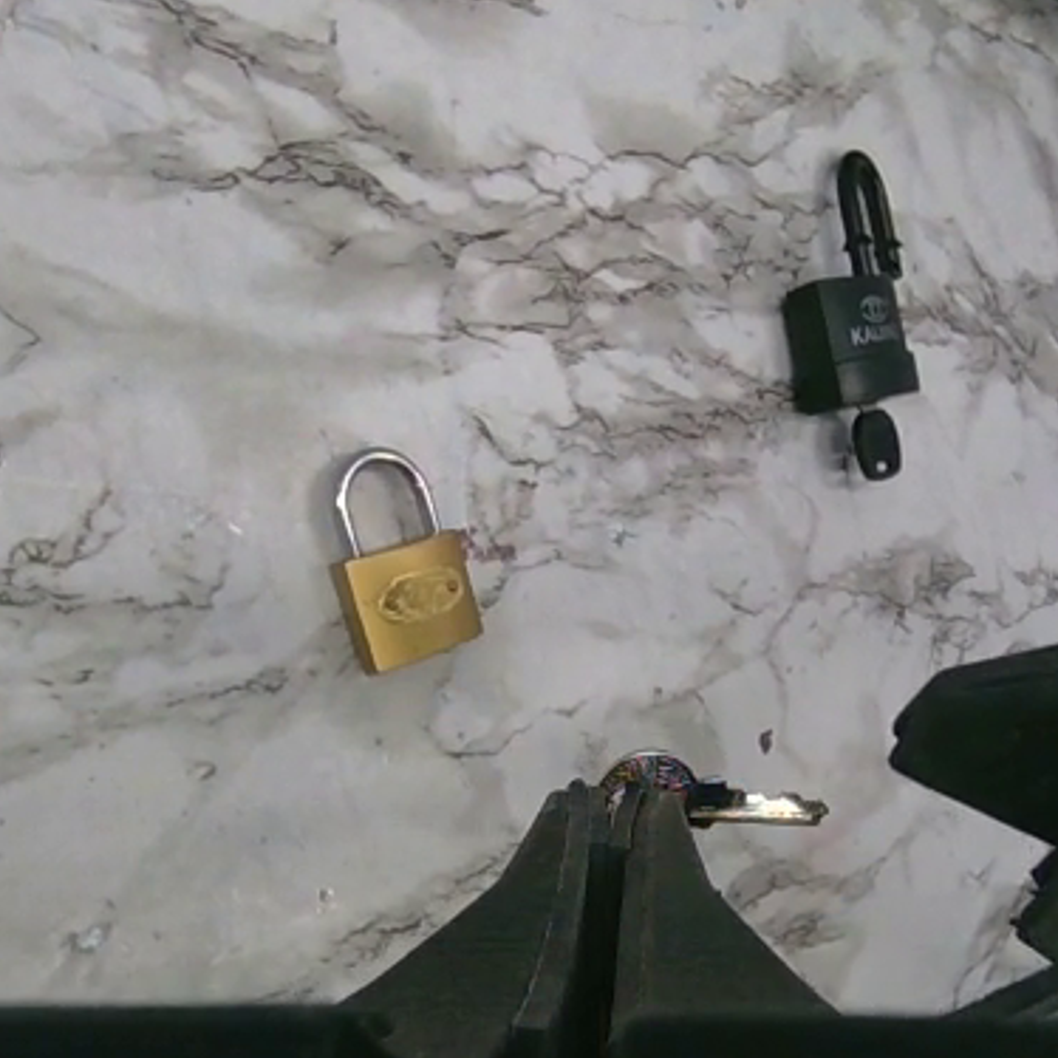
Listing the small brass padlock at pixel (405, 595) and the black padlock at pixel (844, 332) by position from left to right, someone accidentally reversed the order. Which ended up last, the black padlock at pixel (844, 332) or the small brass padlock at pixel (405, 595)?
1. the small brass padlock
2. the black padlock
1
Sweeping your gaze down the frame from its upper edge, which would you notice first, the small brass padlock at pixel (405, 595) or the black padlock at pixel (844, 332)?
1. the black padlock
2. the small brass padlock
1
With x increasing rightward in the image, would sorting the list [the black padlock at pixel (844, 332), the small brass padlock at pixel (405, 595)] by ascending x leave it unchanged?
1. no
2. yes
1
